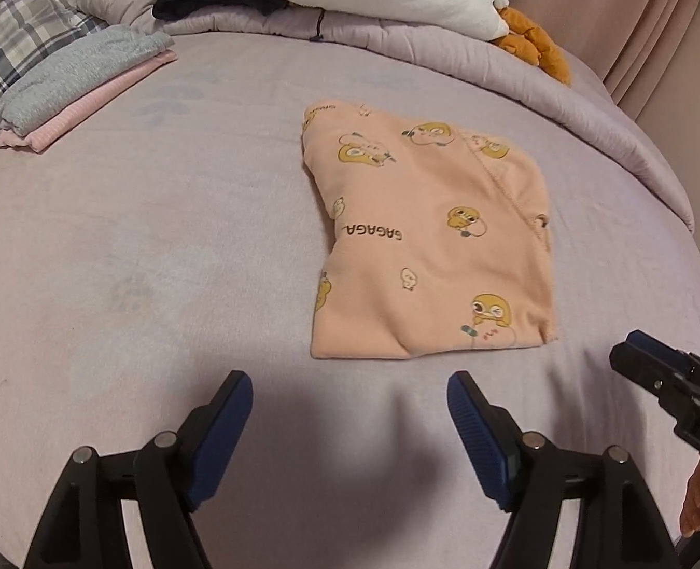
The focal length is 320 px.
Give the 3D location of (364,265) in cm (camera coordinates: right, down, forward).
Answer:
(0.7, -0.9, 15.1)

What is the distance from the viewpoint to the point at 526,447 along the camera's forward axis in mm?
67

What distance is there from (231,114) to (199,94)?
6.7cm

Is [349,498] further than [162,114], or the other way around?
[162,114]

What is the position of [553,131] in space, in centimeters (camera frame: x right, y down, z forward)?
(33.8, -25.7, 40.3)

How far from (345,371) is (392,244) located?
2.62 inches

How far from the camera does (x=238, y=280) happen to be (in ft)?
0.536

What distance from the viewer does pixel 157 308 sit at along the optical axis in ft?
0.476

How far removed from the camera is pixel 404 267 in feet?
0.513

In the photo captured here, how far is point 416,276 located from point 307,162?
114mm

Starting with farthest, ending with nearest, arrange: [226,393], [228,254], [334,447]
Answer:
[228,254] > [334,447] > [226,393]

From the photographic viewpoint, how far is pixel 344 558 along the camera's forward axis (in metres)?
0.101

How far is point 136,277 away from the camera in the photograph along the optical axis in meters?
0.151

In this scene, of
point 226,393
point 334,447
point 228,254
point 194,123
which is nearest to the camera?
point 226,393

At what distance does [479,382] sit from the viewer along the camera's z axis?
6.23 inches

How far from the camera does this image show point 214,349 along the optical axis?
0.465ft

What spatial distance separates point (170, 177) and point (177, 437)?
0.628 feet

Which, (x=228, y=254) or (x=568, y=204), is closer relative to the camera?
(x=228, y=254)

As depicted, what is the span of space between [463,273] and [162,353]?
6.51 inches

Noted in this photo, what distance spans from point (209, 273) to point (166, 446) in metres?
0.112

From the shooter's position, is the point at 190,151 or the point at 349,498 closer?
the point at 349,498

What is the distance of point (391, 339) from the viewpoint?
149 mm

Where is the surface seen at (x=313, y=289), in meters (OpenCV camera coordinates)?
(-0.019, 0.002, 0.169)
